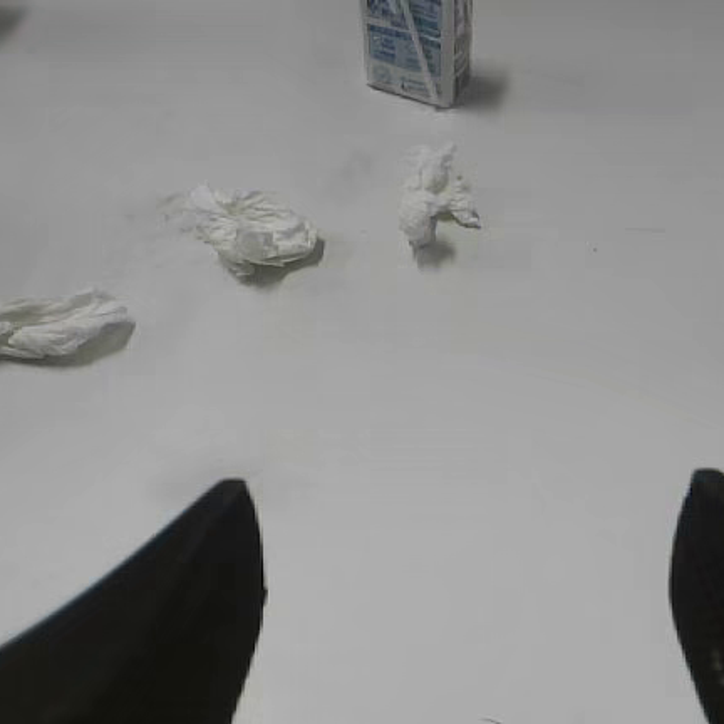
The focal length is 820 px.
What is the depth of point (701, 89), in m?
0.56
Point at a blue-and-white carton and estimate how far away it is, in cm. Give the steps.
Location: (418, 42)
Edge pixels: (364, 54), (471, 54)
Span in the image = 471 - 364 = 107 px
Physical span ≈ 6.9 cm
Depth = focal length * physical span / span in the image = 820 * 6.9 / 107 = 52.9 cm
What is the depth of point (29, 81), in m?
0.54
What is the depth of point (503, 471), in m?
0.37
